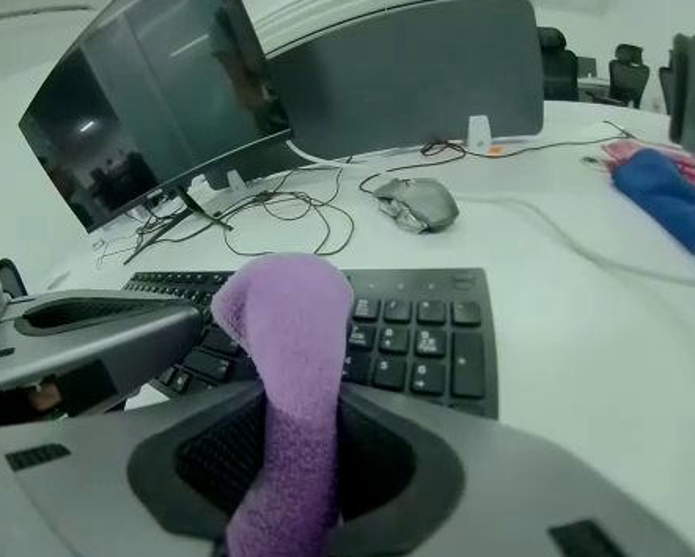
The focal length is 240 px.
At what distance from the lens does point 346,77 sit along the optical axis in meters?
0.349

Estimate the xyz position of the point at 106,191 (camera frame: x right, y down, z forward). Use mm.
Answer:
(-522, -193, 336)

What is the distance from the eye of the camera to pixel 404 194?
0.235m

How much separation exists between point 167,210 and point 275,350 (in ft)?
2.746

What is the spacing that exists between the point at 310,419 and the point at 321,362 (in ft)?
0.074

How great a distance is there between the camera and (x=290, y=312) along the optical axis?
9.9 cm

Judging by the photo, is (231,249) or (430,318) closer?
(430,318)

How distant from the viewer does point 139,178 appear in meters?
0.337

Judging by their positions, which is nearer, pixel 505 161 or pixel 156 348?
pixel 156 348

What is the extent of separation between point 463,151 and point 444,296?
14.53 inches

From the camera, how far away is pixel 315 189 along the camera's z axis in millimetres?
402

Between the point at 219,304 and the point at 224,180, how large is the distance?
0.600m

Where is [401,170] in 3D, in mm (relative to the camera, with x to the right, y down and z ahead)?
(95, -178, 380)

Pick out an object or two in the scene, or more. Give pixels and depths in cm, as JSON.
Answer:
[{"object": "keyboard", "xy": [428, 329], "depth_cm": 12.9}, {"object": "cloth", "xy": [290, 350], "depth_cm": 9.4}]

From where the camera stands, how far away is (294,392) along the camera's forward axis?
0.280 feet

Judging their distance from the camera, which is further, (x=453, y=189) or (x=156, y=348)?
(x=453, y=189)

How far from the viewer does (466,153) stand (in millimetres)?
379

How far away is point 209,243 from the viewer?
0.352 meters
